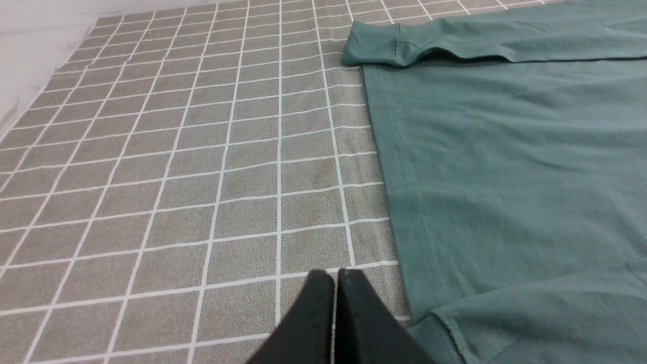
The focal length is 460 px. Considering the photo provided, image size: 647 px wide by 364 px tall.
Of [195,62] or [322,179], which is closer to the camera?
[322,179]

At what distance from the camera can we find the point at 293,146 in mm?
396

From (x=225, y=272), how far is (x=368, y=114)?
206 millimetres

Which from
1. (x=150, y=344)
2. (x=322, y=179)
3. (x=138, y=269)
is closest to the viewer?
(x=150, y=344)

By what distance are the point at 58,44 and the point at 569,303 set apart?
0.674m

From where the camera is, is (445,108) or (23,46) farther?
(23,46)

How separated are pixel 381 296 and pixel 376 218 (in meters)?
0.065

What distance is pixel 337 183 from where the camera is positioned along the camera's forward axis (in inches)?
13.88

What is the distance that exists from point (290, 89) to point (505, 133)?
215 mm

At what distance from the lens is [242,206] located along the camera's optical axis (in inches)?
13.55

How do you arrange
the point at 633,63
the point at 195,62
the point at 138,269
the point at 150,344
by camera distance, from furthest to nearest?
the point at 195,62
the point at 633,63
the point at 138,269
the point at 150,344

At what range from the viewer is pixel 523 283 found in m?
0.268

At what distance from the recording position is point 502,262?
0.921 feet

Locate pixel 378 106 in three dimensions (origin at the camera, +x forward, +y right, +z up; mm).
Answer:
(431, 49, 77)

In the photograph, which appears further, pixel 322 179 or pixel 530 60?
pixel 530 60

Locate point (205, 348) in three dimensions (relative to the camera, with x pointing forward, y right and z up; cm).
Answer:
(25.6, -6.7, -9.0)

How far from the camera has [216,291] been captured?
0.285 meters

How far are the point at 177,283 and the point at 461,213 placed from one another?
0.640 feet

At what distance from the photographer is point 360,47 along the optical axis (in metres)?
0.502

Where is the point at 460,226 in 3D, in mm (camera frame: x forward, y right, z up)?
(306, 90, -26)

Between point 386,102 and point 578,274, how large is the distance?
23.0 cm

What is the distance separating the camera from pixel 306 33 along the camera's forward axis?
1.899 feet

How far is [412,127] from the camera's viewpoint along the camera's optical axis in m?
0.399
